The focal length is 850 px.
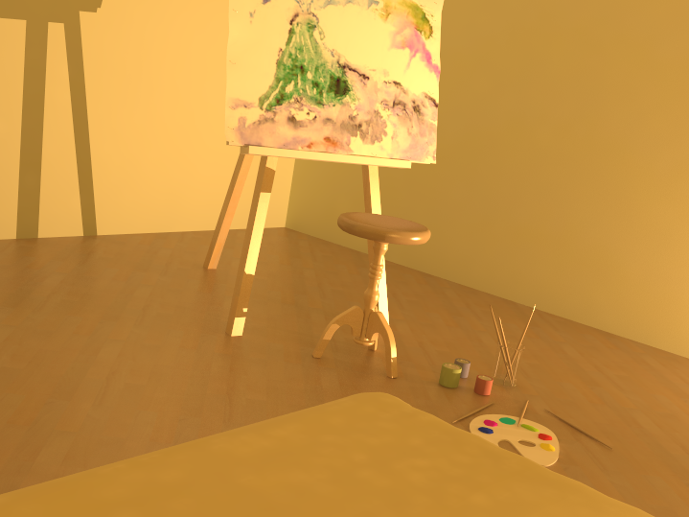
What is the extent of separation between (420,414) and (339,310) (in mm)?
2286

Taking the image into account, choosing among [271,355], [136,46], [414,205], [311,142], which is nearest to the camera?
[271,355]

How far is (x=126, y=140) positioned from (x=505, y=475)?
3.61 meters

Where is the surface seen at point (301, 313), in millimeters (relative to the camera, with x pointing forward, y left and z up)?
(3794, 194, -245)

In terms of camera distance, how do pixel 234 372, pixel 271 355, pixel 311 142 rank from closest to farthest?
pixel 234 372, pixel 271 355, pixel 311 142

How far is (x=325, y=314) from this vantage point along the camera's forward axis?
3845mm

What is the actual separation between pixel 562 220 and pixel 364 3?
1.68 meters

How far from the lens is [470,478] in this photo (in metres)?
1.44

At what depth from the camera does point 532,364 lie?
3628 millimetres

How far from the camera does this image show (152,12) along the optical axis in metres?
4.54

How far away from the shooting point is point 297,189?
569cm

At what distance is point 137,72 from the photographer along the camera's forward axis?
15.0ft

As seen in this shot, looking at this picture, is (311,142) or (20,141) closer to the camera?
(311,142)

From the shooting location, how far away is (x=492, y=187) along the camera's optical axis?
4767 mm

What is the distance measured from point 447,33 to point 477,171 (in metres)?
0.81

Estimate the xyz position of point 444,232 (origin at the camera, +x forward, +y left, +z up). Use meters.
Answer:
(4.98, -0.58, 0.15)

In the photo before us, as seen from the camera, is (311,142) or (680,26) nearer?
(311,142)

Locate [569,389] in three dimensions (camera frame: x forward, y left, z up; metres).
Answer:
(3.37, -0.88, -0.51)

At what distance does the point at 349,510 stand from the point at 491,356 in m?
2.45

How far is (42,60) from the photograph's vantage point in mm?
4119

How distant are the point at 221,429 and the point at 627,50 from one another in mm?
2923

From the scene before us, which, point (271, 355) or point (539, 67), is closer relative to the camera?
point (271, 355)

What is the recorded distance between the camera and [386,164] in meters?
3.60
